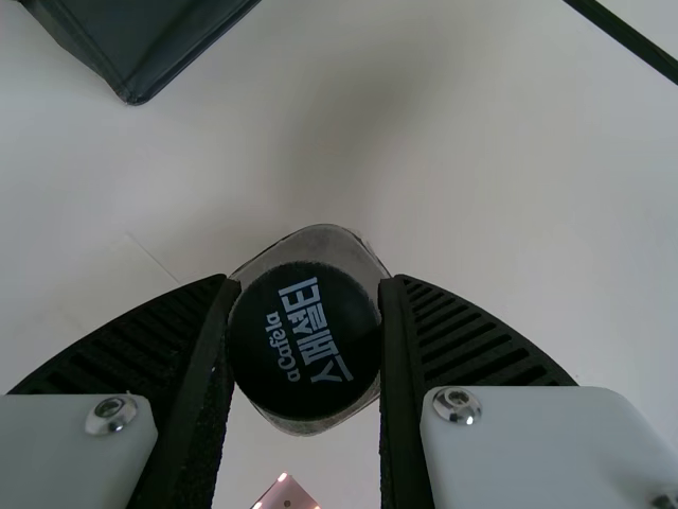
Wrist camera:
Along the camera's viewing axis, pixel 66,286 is 261 millimetres out.
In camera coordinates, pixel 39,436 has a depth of 63 millimetres.
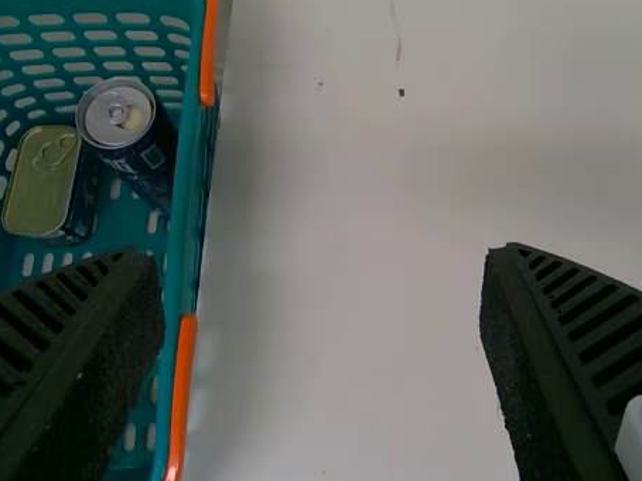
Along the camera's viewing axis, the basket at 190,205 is 307 millimetres out.
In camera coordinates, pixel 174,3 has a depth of 389 millimetres.
